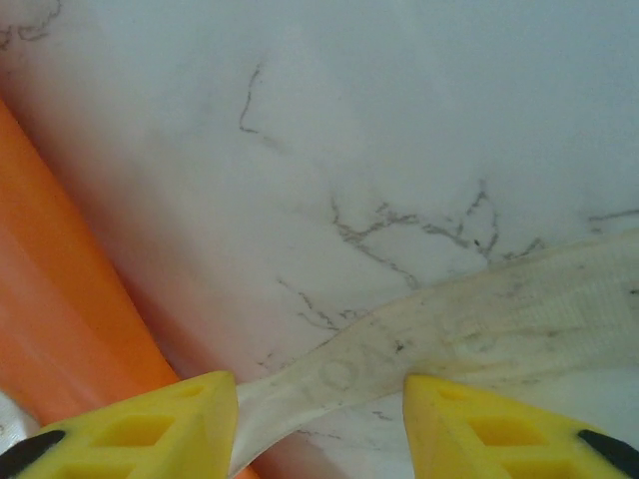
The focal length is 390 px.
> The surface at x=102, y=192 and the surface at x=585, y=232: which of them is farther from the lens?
the surface at x=102, y=192
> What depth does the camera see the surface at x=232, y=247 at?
9.7 centimeters
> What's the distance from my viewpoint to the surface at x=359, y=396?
10.2 centimeters
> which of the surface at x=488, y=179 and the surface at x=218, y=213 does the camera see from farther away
the surface at x=218, y=213
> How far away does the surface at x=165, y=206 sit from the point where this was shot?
10.1 centimeters
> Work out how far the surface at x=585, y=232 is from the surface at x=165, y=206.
9.1 centimeters
